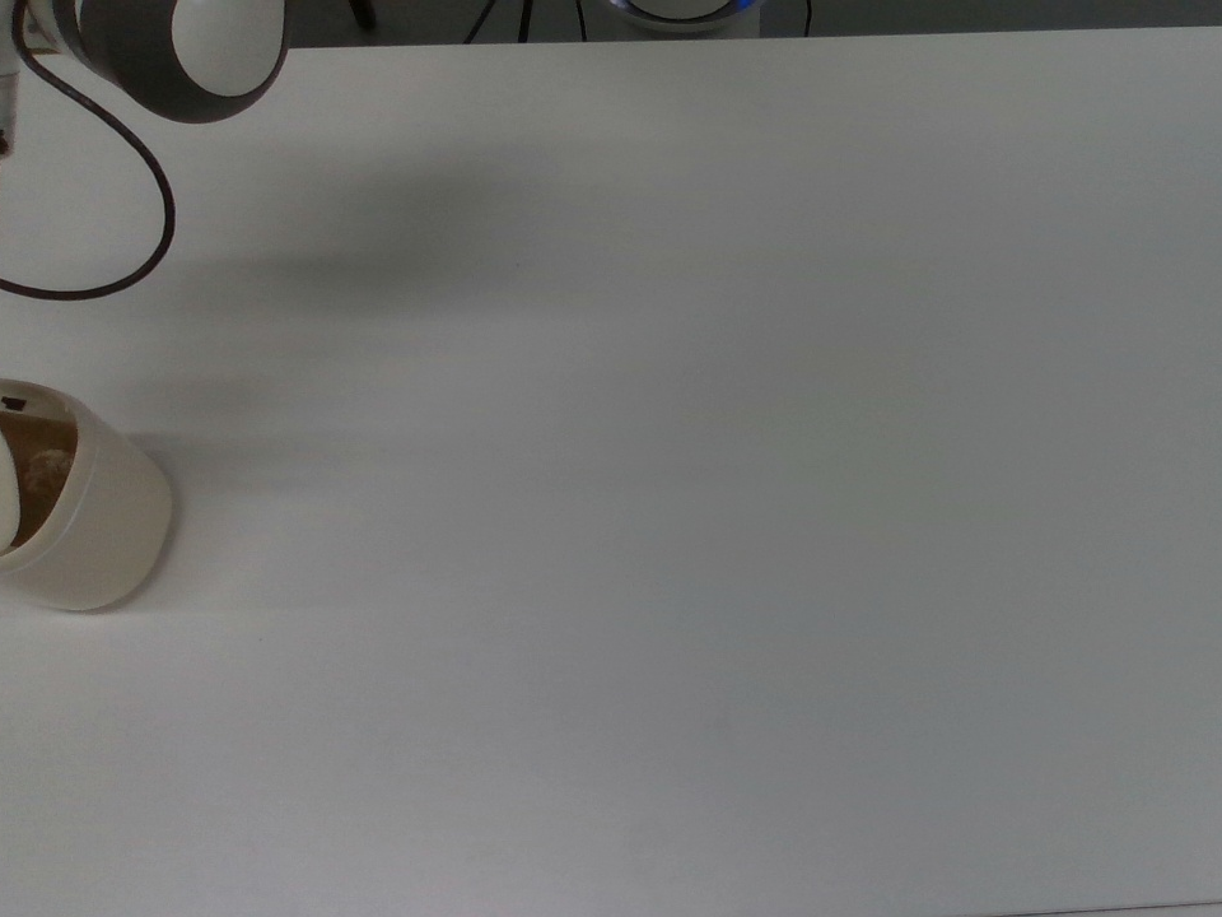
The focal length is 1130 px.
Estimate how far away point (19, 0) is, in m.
0.602
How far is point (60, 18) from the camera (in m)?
0.597
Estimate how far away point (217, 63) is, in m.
0.591
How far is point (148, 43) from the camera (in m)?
0.573
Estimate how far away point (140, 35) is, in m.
0.570
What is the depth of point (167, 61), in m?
0.579
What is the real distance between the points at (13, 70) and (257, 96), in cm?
12.2
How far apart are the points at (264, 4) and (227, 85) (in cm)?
4.8
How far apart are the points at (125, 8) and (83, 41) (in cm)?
4.9
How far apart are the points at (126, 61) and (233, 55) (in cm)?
5.0
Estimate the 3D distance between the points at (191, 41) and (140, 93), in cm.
4.4
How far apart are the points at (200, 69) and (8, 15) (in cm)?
10.8
